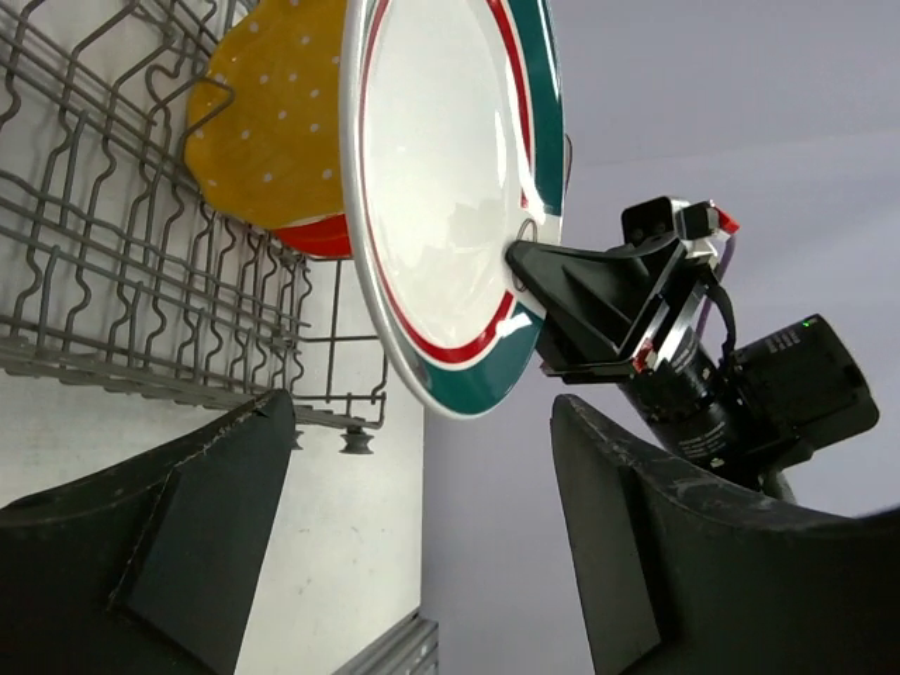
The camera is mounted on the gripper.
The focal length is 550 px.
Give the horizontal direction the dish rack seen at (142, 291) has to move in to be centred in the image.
Right
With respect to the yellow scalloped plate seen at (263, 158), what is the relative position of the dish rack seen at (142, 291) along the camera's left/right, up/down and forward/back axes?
71 millimetres left; 96 millimetres down; 27 millimetres back
